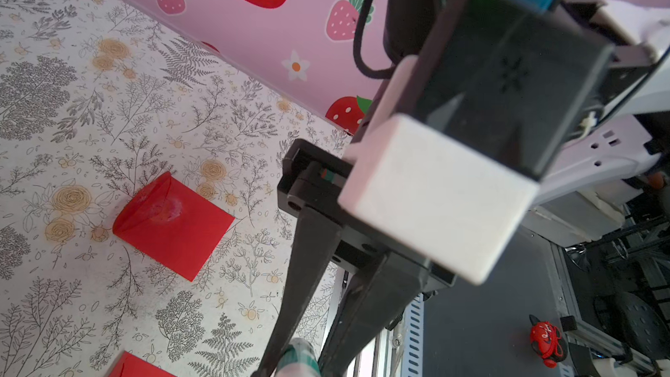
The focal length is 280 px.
Which half of the photo should I crop off to keep the red envelope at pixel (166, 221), left or right?
=> right
If you covered the left half of this photo with your hand, would most of the red envelope still be visible?
=> no
